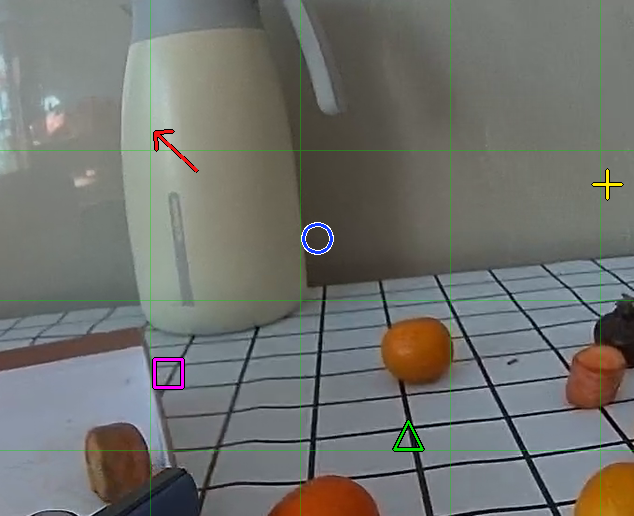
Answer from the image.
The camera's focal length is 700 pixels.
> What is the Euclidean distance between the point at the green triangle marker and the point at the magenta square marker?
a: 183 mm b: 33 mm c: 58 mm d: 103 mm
a
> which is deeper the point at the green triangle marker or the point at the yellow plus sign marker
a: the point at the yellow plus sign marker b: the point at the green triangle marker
a
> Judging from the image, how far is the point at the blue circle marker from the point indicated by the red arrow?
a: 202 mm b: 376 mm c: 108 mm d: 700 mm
a
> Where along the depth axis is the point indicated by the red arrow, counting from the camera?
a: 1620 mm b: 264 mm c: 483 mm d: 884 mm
c
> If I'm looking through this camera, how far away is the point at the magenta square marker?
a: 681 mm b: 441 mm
b
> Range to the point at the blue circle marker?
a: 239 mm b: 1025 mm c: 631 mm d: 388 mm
c
